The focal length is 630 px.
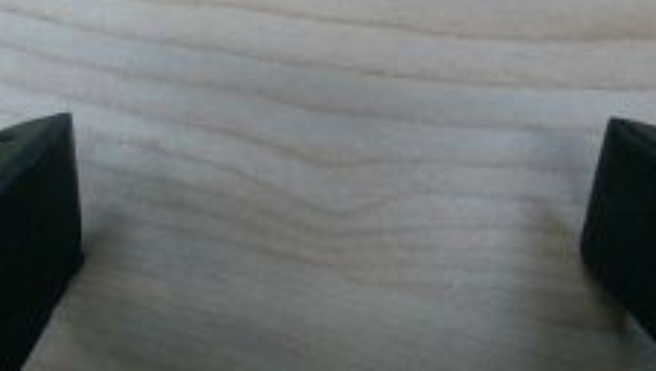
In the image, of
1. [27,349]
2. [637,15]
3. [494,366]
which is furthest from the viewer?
[637,15]

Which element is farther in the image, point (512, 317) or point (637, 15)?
point (637, 15)

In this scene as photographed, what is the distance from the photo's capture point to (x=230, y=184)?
0.11m

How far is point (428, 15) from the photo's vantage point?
0.402 feet

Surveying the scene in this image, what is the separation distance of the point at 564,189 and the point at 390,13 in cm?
4.5

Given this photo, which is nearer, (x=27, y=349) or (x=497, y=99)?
(x=27, y=349)

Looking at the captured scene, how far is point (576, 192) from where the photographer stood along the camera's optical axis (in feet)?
0.36

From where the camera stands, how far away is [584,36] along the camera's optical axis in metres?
0.12

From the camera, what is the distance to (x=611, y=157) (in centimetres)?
8.8

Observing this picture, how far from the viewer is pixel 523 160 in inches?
4.42

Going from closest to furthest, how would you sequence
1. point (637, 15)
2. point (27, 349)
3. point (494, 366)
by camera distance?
point (27, 349) < point (494, 366) < point (637, 15)

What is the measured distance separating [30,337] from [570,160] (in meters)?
0.09

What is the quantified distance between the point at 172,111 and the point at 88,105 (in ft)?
0.05

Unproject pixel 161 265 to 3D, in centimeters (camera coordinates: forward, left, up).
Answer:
(10.0, 2.7, -1.3)

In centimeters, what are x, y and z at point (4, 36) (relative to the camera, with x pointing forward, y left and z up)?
(11.4, 6.2, 2.9)

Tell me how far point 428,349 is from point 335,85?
1.88 inches

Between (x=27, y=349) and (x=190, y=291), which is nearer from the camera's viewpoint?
(x=27, y=349)

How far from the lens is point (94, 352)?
9.4cm

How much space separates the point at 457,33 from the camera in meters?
0.12

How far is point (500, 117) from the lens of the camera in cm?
11.5

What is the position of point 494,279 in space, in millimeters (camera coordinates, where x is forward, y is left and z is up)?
(104, -26, -14)
